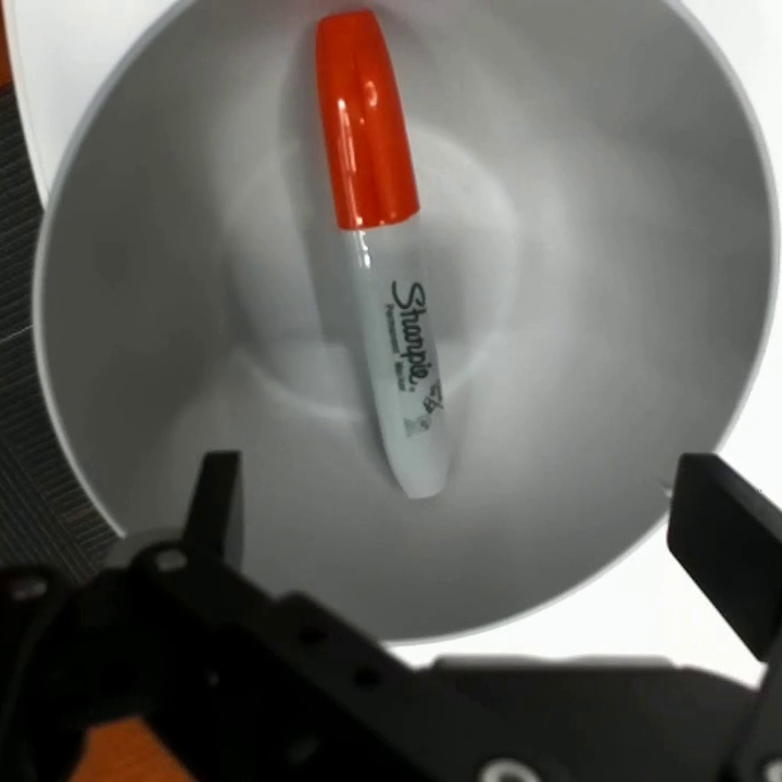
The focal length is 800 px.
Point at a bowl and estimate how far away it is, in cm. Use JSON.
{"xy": [595, 186], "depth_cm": 22.7}
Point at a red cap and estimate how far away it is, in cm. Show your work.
Position in the image: (358, 96)
Endpoints: (323, 126), (401, 113)
Apparent size = sqrt((401 - 323)^2 + (126 - 113)^2) = 79 px
True size ≈ 2.1 cm
Depth = focal length * true size / apparent size = 800 * 2.1 / 79 = 21.3 cm
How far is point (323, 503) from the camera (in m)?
0.248
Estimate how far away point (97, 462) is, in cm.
18.9
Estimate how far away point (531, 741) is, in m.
0.082
